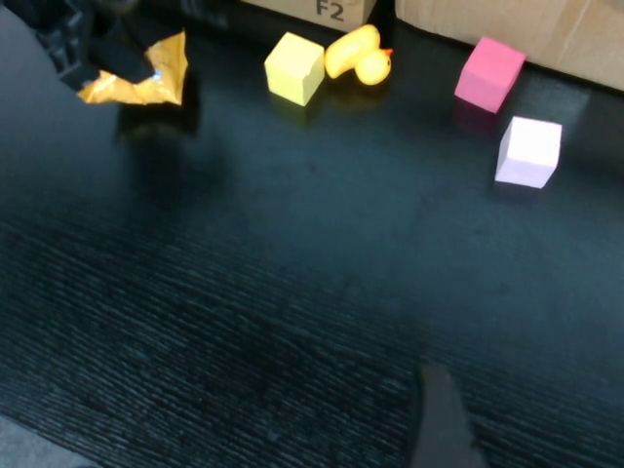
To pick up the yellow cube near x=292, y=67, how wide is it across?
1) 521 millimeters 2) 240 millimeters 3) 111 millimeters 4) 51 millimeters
4

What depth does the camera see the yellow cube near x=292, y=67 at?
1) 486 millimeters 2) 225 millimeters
1

